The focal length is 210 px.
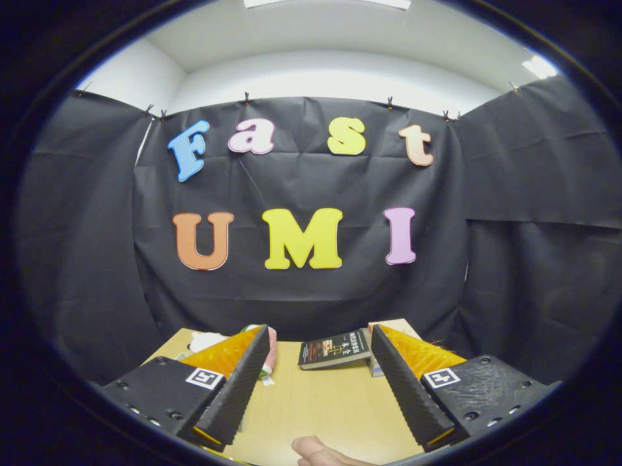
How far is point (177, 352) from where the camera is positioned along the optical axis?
613mm

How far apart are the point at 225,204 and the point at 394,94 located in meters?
1.200

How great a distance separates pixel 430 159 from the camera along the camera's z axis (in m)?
0.908

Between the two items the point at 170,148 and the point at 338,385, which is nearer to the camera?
the point at 338,385

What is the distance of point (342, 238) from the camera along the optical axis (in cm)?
92.5

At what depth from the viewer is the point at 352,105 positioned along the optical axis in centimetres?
90.9

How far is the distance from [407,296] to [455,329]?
452 mm

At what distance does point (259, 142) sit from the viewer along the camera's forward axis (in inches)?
35.44

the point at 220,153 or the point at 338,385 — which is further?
the point at 220,153

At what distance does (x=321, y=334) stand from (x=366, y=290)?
34.3 centimetres

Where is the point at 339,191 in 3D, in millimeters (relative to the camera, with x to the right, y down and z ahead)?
(128, -216, 920)

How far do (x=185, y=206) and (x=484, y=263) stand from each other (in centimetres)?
153.3

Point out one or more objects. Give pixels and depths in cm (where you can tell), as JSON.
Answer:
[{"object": "wooden table", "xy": [322, 401]}, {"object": "dark book", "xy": [334, 349], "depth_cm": 63.5}]

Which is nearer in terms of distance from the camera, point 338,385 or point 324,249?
point 338,385

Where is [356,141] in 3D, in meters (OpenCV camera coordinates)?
(0.214, -0.516, 0.914)

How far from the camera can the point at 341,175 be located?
2.993 feet

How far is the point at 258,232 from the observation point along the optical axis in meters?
0.921

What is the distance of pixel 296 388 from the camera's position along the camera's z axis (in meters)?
0.493
